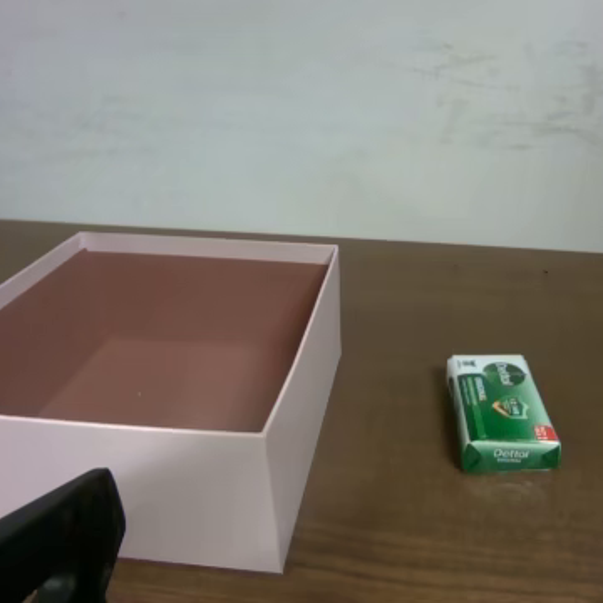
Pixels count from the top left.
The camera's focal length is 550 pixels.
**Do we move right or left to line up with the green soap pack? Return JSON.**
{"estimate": "right"}

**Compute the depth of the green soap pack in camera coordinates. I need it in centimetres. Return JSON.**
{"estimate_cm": 31.5}

